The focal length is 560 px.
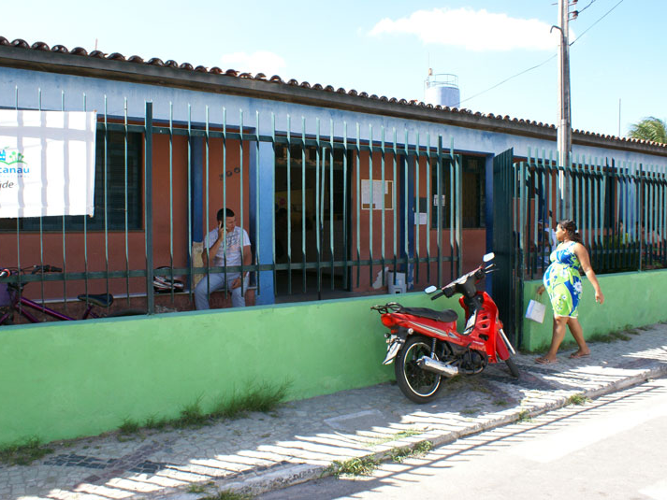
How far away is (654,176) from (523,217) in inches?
134

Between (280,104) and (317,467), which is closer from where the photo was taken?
(317,467)

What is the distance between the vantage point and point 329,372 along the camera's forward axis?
522cm

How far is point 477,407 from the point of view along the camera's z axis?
16.2ft

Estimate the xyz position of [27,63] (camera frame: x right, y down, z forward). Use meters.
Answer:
(-3.48, -2.13, 6.29)

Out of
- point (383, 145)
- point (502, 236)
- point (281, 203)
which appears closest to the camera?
point (383, 145)

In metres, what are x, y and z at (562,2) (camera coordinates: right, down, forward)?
(4.24, -4.59, 10.41)

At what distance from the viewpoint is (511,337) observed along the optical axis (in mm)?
6742

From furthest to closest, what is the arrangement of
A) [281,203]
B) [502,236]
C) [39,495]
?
[281,203] > [502,236] > [39,495]

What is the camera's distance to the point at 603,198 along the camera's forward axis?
7.77m

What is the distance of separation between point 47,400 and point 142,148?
470cm

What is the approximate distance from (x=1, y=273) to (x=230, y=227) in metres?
2.57

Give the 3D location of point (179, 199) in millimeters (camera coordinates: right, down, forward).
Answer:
(-2283, -747, 8219)

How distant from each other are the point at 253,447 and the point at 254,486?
56 centimetres

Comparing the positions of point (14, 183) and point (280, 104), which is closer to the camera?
point (14, 183)

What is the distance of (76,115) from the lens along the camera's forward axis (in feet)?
13.7

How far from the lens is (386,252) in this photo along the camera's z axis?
1081 cm

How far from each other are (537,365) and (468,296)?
1383 millimetres

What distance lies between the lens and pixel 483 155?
11470mm

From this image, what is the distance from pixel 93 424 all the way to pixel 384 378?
8.96 feet

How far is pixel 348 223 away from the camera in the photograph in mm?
10264

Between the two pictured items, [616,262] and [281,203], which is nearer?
[616,262]

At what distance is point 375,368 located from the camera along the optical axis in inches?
217
